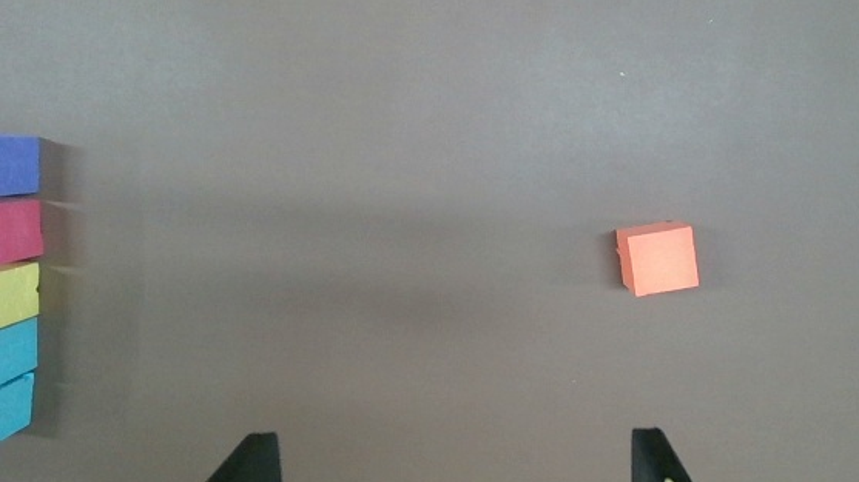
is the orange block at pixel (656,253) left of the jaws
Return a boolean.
false

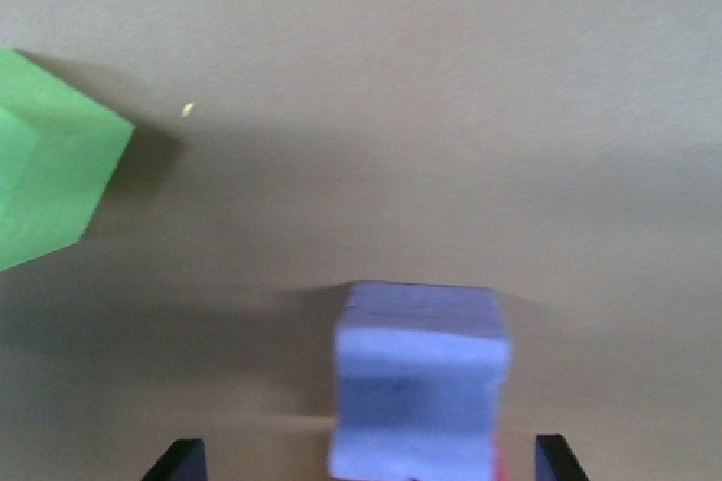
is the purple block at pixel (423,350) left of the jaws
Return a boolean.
false

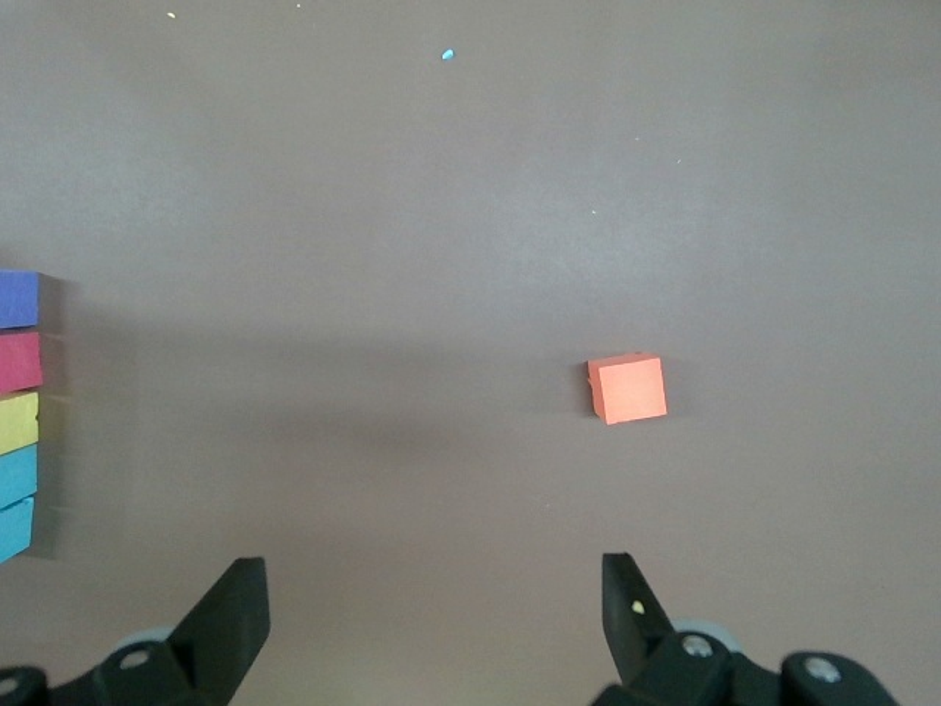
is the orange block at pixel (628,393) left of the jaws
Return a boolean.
false

